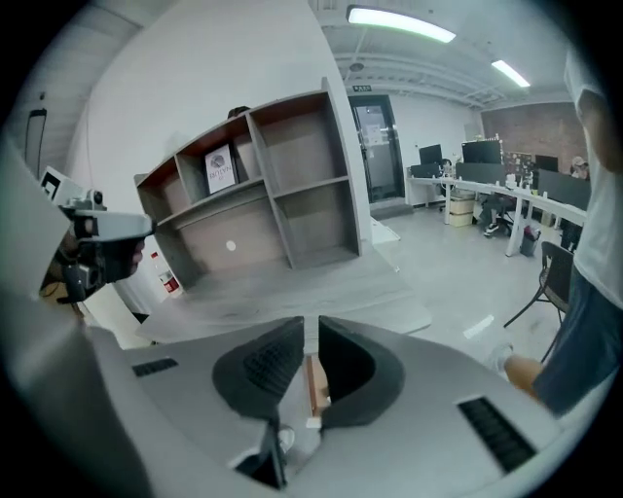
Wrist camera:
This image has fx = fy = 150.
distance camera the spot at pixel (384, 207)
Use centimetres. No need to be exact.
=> 297 centimetres from the camera.
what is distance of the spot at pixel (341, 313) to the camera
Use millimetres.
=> It's roughly 312 millimetres from the lens.
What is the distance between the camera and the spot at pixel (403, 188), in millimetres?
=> Close to 2848 millimetres.
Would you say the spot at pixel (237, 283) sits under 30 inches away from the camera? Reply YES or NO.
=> YES
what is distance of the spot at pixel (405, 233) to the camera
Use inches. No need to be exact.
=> Around 80 inches.
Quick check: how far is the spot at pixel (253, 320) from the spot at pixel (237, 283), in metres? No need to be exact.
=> Roughly 0.24 metres.
